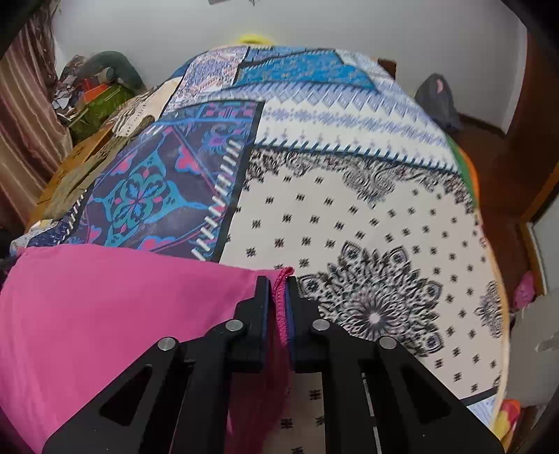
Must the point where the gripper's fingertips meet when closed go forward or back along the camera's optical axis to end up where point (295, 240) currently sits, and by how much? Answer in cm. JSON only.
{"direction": "forward", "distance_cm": 2.1}

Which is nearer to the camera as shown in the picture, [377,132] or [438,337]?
[438,337]

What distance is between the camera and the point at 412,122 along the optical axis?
191 millimetres

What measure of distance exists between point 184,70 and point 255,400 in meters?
0.711

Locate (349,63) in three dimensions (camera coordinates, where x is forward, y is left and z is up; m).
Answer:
(0.275, -0.134, 0.294)

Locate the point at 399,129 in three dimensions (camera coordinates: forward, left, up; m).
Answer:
(0.188, -0.139, 0.112)

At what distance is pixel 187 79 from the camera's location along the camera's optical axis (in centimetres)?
42.8

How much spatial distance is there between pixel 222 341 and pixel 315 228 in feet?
0.356

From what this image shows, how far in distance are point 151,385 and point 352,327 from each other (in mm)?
111

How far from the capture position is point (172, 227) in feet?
0.537

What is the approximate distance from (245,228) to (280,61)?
1.362 feet

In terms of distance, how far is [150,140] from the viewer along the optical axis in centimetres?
20.6

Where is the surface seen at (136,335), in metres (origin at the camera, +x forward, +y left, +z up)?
(0.100, 0.083, -0.063)

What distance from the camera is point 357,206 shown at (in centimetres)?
16.0

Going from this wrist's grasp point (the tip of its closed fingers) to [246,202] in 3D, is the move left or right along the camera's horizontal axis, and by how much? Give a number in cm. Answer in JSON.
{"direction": "left", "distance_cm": 2.2}

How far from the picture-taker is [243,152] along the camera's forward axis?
19.1 cm

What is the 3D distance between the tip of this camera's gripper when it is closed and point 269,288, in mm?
21

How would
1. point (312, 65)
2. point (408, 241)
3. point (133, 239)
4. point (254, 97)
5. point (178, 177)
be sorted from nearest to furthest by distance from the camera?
point (408, 241) < point (133, 239) < point (178, 177) < point (254, 97) < point (312, 65)

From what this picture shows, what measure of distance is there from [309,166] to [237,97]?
13.2 cm

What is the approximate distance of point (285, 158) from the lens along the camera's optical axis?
18.8 cm

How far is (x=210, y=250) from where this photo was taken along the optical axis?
15.1cm

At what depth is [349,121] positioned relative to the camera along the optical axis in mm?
196

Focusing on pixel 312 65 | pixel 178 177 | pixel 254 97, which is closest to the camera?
pixel 178 177

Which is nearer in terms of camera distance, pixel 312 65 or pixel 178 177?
pixel 178 177

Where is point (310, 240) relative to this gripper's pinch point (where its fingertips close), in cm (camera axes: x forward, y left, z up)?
(2.0, -2.5, 3.0)

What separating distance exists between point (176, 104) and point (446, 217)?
535 mm

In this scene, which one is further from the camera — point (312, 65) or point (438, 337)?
point (312, 65)
